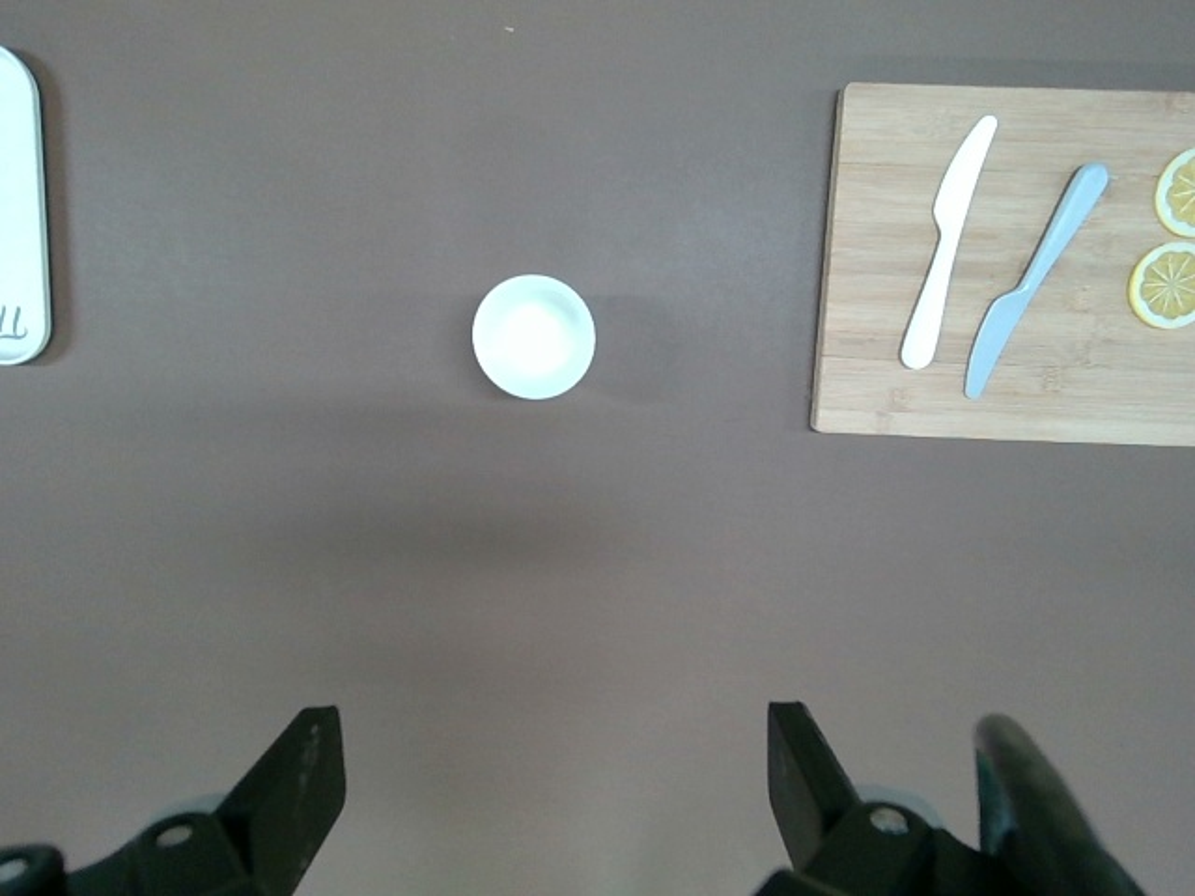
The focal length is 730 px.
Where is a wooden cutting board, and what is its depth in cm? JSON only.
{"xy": [1085, 374], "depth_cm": 51.0}
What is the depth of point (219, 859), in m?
0.098
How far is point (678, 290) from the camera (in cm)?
52.0
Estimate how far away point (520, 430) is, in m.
0.539
